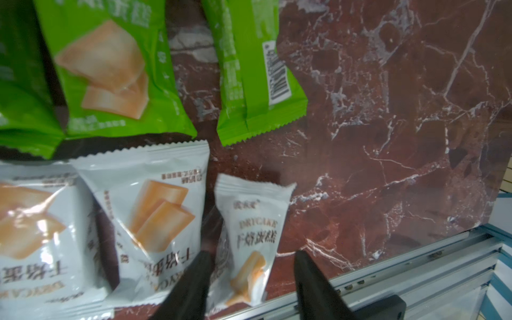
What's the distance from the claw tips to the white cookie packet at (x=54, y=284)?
Roughly 9.4 centimetres.
